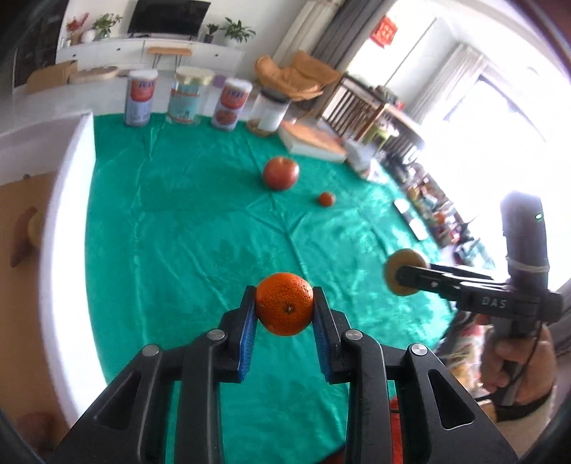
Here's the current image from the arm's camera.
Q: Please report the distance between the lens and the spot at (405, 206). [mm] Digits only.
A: 703
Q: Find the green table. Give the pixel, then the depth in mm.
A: (186, 228), 291 mm
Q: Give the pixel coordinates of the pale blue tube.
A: No pale blue tube in view.
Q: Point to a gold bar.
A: Not in the image.
